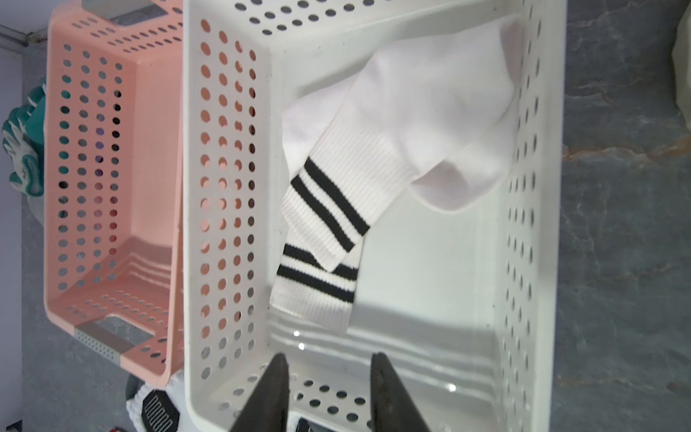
Let me know whether the point at column 583, row 127 is farther from the camera than 10 inches. Return a boolean.

false

Depth-wise, the point at column 341, row 289 or the point at column 162, row 40: which comes first?

point at column 341, row 289

How much distance separates the camera from the point at column 487, row 316 (inches)? Round it. Number only.

8

The point at column 413, row 180 or the point at column 524, row 382, which one's closer?

point at column 524, row 382

dist the point at column 487, row 316 to the point at column 341, row 289 (inches)? Round it. Number only.

4

